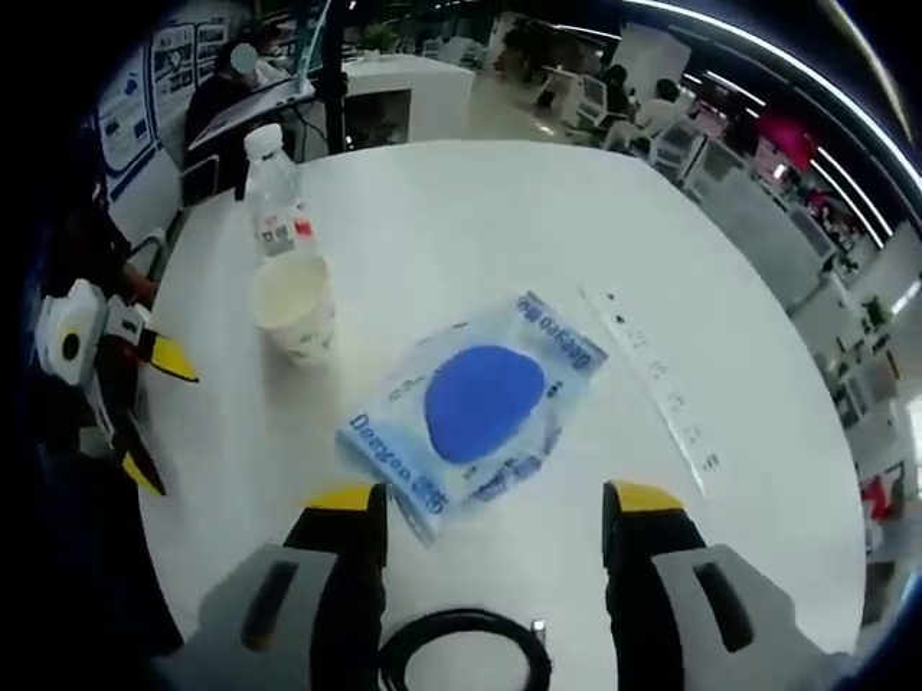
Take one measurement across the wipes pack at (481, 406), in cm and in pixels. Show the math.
Physical span ~ 13.6 cm
Edge pixels: (428, 339), (534, 472)
Span in pixels = sqrt((534 - 428)**2 + (472 - 339)**2) = 170 px
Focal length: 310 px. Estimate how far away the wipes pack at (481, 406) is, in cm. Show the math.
Depth = focal length * physical span / span in pixels = 310 * 13.6 / 170 = 24.8 cm
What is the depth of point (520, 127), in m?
2.69
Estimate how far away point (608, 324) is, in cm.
32.7
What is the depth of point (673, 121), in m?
1.67
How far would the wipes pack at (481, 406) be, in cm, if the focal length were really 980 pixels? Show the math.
Depth = focal length * physical span / span in pixels = 980 * 13.6 / 170 = 78.4 cm
